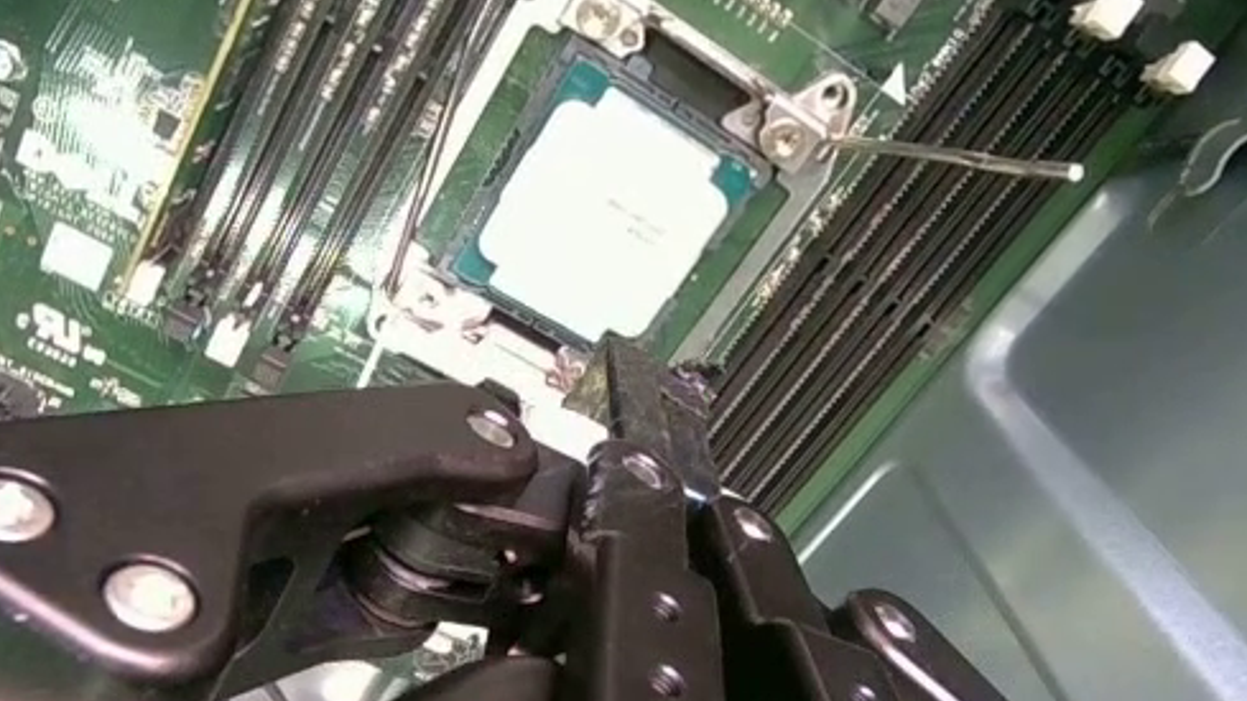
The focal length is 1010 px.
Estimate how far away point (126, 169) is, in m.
0.214
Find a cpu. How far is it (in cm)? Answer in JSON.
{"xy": [610, 200], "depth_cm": 21.1}
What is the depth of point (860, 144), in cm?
19.8
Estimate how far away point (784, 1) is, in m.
0.200
